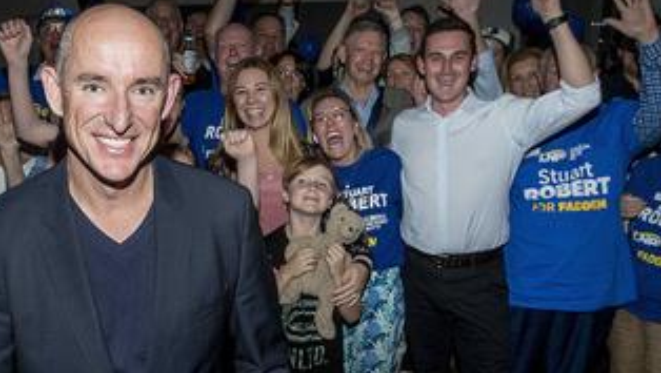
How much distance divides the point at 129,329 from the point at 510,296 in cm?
170

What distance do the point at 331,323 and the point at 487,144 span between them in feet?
2.86

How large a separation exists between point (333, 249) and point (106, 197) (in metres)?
0.99

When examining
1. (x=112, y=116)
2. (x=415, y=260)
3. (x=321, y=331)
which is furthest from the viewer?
(x=415, y=260)

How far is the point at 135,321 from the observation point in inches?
50.6

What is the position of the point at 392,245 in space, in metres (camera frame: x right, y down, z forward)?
(0.24, 0.23, 2.55)

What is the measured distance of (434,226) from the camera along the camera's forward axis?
2.51 m

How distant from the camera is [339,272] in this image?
2183 millimetres

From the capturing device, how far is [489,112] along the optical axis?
2.47 meters

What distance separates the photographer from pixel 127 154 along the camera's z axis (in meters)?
1.25

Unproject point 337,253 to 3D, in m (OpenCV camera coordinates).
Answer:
(0.02, 0.22, 2.16)

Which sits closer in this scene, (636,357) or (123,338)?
(123,338)

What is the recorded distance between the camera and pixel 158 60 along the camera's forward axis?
1.28 meters

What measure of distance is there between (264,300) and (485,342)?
133 cm

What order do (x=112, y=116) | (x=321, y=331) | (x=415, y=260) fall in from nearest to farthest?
(x=112, y=116) < (x=321, y=331) < (x=415, y=260)

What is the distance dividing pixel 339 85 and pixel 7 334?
2795 millimetres

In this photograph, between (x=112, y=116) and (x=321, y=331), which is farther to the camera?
(x=321, y=331)

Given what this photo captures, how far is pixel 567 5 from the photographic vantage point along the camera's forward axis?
1294 cm

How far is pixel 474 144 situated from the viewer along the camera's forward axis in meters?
2.46

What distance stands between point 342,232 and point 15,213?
115cm

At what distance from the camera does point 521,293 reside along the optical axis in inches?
100

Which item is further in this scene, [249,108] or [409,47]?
[409,47]

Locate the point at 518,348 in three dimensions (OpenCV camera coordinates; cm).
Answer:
(75, 65, 262)
